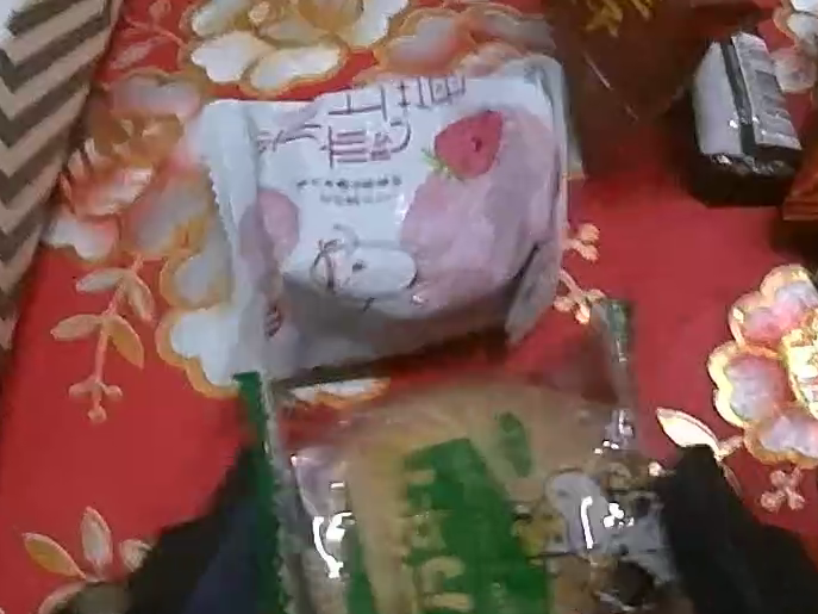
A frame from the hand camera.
(1) Find the true width of the white packet @ (389, 218). Give it in inches. Tell me briefly.
Solution: About 2.5 in.
(2) How far off is the white packet @ (389, 218) from whoever took this picture (inches)? Tell me briefly.
Solution: Maybe 4.9 in.
